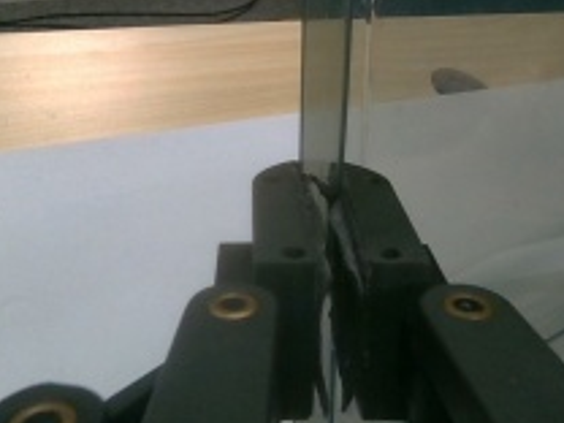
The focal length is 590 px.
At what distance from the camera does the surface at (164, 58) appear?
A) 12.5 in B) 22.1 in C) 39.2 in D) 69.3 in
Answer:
A) 12.5 in
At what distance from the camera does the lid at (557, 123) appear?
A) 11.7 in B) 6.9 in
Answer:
B) 6.9 in
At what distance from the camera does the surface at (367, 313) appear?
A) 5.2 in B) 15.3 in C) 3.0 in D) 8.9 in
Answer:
C) 3.0 in
